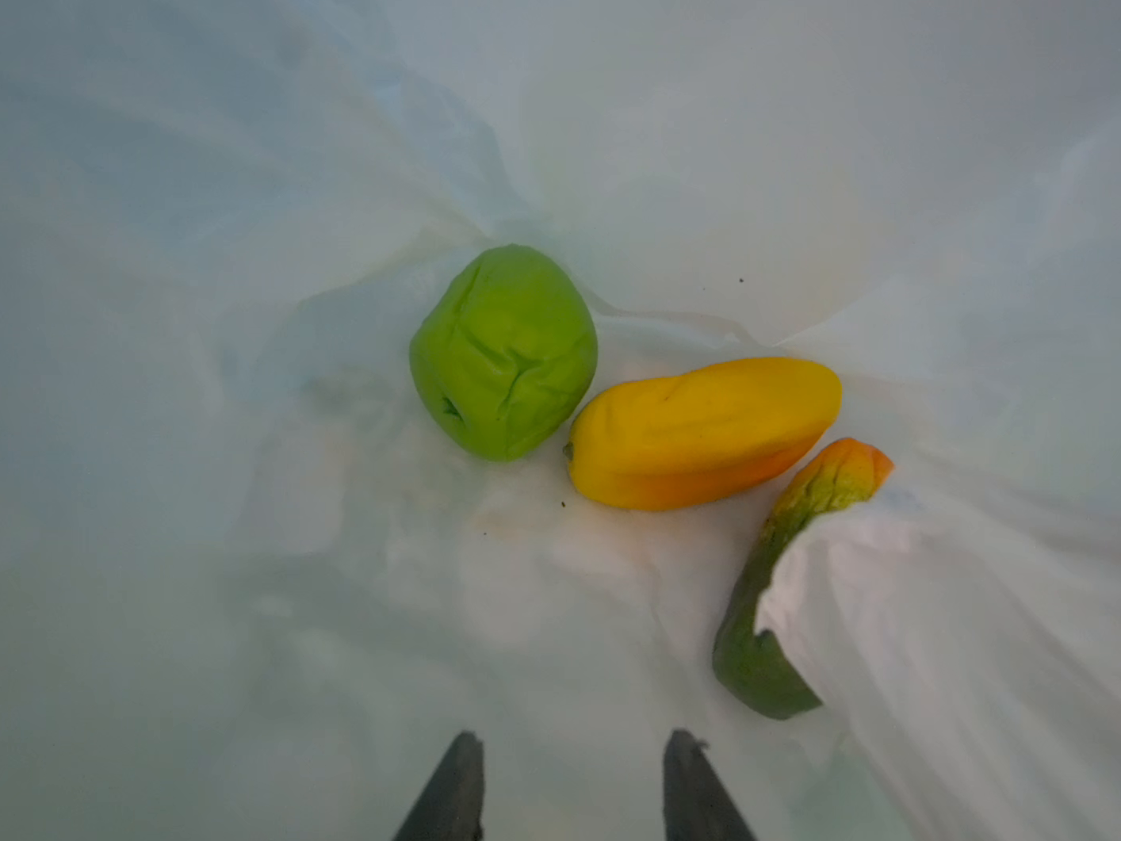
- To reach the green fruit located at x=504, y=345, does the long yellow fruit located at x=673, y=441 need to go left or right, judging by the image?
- Left.
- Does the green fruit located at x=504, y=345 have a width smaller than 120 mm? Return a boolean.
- True
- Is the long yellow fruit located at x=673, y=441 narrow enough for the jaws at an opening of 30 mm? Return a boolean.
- False
